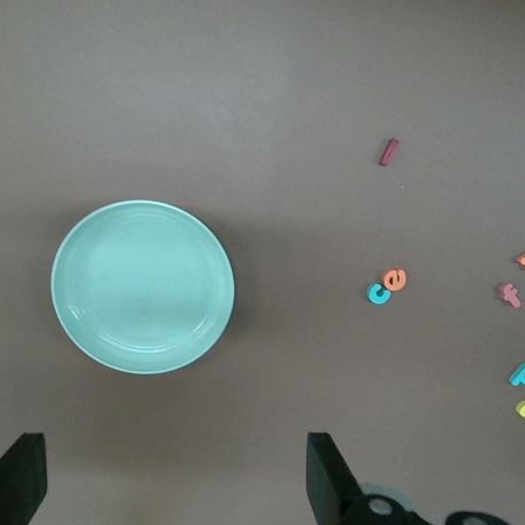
Operator: Check the distance from my fingertips to the pale mint-green round plate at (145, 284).
Robot: 34.5 centimeters.
